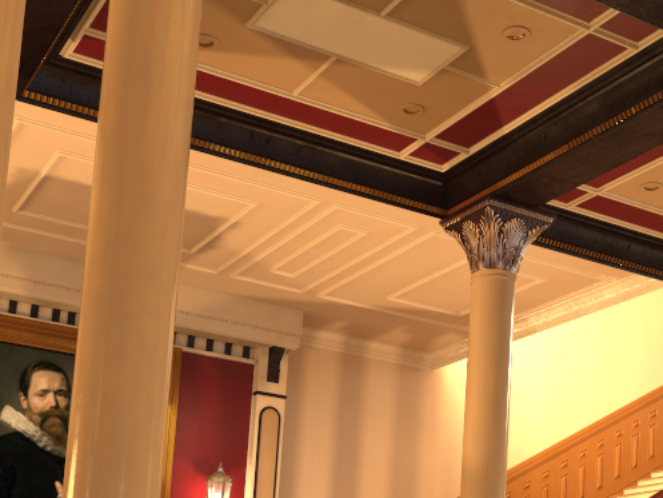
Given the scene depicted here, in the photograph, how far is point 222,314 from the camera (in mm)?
13071

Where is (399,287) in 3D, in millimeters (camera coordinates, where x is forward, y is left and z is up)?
(12653, -720, -421)

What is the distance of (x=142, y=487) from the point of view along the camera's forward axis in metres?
4.07

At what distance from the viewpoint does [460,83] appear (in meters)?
8.32

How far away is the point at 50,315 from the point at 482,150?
5.52 meters

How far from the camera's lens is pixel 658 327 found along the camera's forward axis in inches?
675

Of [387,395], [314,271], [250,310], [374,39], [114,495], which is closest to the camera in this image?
[114,495]

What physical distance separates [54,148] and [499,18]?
4090mm

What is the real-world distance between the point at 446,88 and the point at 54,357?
5867 millimetres

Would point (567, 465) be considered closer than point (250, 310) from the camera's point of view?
No

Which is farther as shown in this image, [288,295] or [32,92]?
[288,295]

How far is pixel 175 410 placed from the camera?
12.8m

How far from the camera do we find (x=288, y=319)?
13.5m

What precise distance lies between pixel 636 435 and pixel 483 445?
8.34m

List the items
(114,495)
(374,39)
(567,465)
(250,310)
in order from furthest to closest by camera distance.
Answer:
1. (567,465)
2. (250,310)
3. (374,39)
4. (114,495)

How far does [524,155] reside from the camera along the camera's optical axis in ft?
29.2

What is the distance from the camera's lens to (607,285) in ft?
40.0

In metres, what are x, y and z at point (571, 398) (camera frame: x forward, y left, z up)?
(16.01, -3.34, -2.03)

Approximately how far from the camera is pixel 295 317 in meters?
13.5

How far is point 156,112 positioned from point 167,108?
0.05 metres

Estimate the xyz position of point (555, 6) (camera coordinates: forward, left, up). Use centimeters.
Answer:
(741, -131, 139)

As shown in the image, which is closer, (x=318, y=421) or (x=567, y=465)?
(x=318, y=421)

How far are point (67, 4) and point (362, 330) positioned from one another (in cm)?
768
